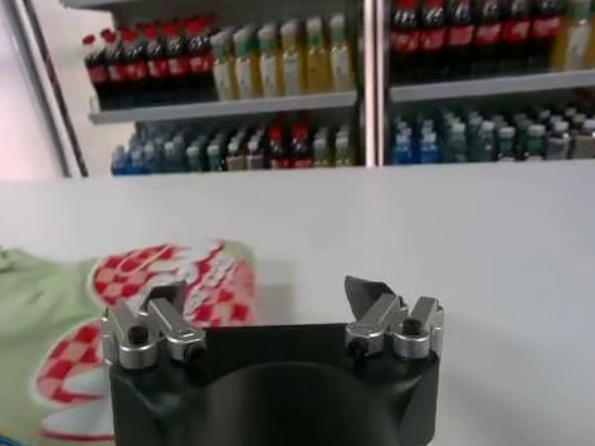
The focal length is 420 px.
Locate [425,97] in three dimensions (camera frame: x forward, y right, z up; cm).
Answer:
(123.3, 37.1, 36.5)

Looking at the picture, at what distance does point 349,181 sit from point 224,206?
144 millimetres

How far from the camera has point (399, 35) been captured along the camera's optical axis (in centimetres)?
119.4

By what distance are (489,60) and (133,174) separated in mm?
1203

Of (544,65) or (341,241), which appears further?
(544,65)

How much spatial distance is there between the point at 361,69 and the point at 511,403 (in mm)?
1083

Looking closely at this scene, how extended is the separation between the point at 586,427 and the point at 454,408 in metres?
0.059

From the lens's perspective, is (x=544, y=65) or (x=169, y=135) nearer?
(x=544, y=65)

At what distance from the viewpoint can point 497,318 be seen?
275 mm

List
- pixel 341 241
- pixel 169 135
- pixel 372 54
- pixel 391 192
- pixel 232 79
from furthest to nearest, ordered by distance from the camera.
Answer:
pixel 169 135 > pixel 232 79 > pixel 372 54 > pixel 391 192 > pixel 341 241

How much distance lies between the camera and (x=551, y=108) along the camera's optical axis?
1.383 meters

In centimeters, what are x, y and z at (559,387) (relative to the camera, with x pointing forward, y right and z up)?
(22.8, 14.0, -8.8)

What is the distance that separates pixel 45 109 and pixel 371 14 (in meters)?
1.875

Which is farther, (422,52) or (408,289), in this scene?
(422,52)

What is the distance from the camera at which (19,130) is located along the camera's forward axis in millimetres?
2196

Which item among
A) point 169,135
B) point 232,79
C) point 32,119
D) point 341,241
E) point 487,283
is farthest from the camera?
point 32,119

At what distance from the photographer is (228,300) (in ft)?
0.921

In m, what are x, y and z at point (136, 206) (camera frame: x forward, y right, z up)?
(0.474, -0.187, 0.019)

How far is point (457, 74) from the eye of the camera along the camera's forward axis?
123.7 cm

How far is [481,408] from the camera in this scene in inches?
8.63

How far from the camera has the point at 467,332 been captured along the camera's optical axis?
26.7cm

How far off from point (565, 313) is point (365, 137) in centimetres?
100.9

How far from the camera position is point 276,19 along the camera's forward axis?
149.2 centimetres
